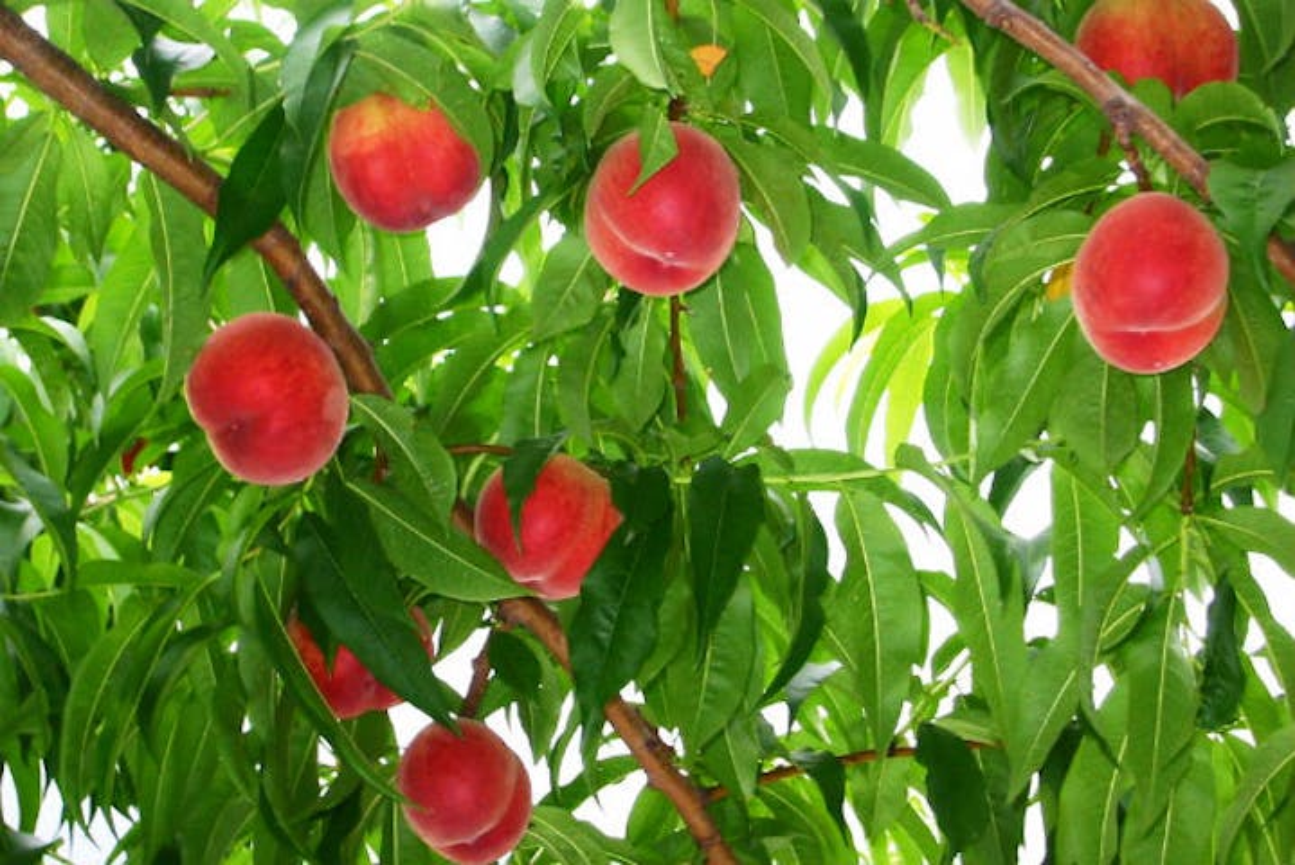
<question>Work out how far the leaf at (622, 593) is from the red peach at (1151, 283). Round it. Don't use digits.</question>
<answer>Twenty-five centimetres</answer>
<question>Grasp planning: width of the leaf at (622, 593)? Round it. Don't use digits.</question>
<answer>Three centimetres</answer>
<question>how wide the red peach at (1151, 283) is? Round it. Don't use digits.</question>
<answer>Six centimetres</answer>
